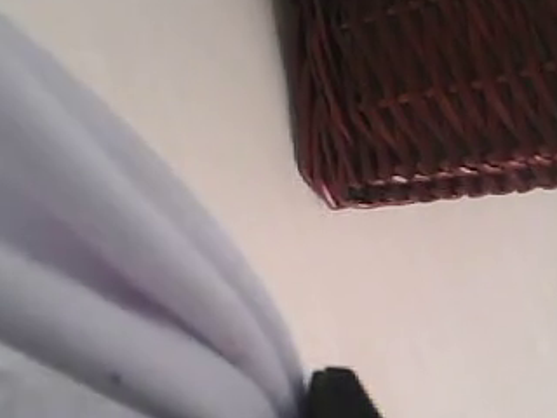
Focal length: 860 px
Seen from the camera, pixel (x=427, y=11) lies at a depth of 415 millimeters.
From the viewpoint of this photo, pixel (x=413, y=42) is 424 millimeters away.
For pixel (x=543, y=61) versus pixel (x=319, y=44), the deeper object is pixel (x=319, y=44).
